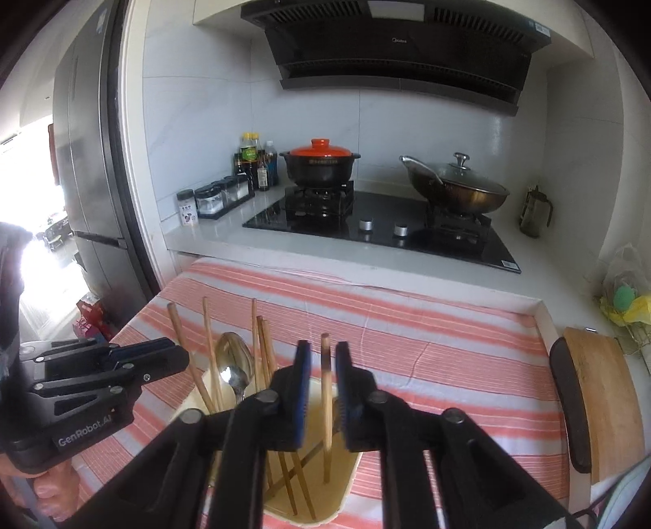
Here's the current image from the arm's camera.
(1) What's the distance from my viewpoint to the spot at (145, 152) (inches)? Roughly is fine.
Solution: Looks like 19in.
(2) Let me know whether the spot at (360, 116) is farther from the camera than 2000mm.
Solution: no
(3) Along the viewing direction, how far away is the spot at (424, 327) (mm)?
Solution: Approximately 424mm.
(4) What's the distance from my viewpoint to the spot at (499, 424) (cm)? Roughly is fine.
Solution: 25cm, roughly.
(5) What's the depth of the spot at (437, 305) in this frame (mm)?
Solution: That's 469mm.
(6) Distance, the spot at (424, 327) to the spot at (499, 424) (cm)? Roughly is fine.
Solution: ~23cm
